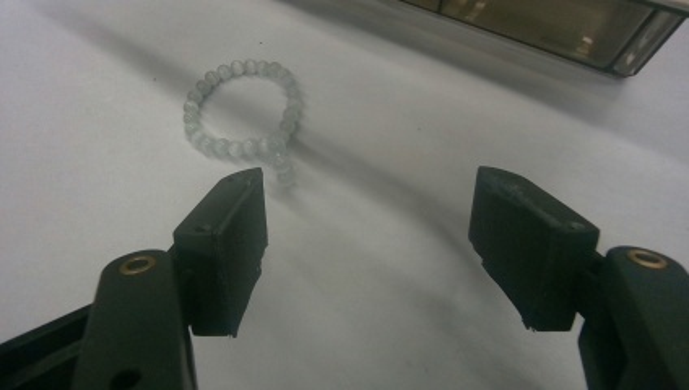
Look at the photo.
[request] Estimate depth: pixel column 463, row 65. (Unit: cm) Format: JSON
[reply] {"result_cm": 14.8}
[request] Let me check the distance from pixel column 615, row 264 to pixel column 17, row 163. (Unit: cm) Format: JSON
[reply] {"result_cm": 19.4}
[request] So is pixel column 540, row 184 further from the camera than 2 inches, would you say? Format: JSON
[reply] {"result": true}
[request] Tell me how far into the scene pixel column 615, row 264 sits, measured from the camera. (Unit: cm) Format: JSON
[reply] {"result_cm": 6.3}
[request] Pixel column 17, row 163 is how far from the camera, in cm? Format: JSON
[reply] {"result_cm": 13.8}
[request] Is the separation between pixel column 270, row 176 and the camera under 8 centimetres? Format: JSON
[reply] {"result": false}
